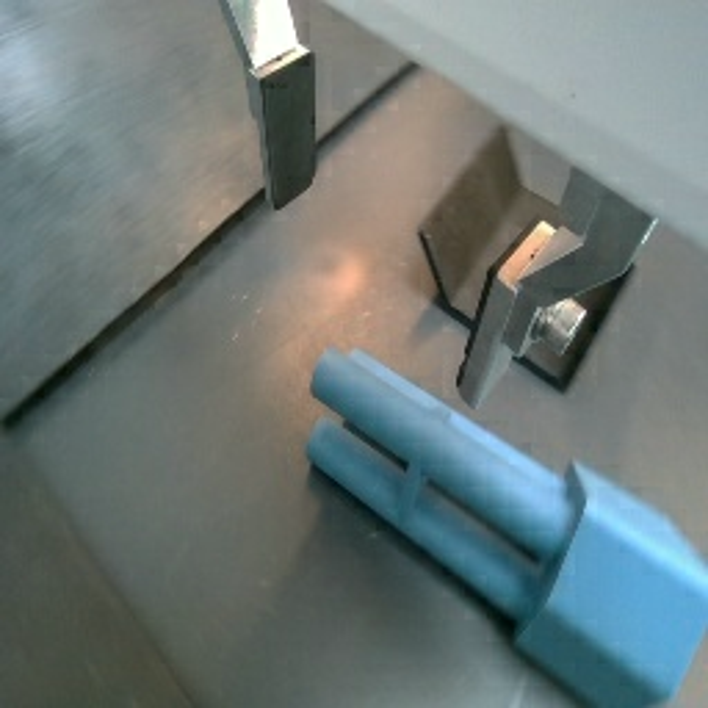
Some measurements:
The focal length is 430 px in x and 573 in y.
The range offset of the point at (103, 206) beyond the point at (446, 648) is 6.8 cm.
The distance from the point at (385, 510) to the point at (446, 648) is 5.0 cm.
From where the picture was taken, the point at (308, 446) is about 21.1 cm away.
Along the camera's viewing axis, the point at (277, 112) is 14.2 cm out.
